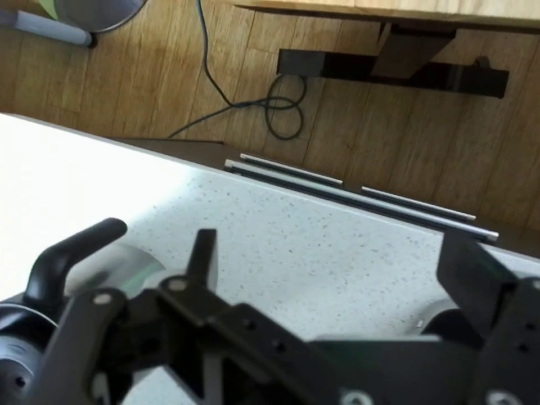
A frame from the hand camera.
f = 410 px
Give the pixel coordinates of a handle. (Use "NOT_FOUND" if it's out of view.) column 72, row 256
The point at column 66, row 135 and the point at column 410, row 106: which is further from the camera? Answer in a sentence. The point at column 410, row 106 is more distant.
The point at column 437, row 246 and the point at column 536, row 175: which is further from the camera? Answer in a sentence. The point at column 536, row 175 is farther.
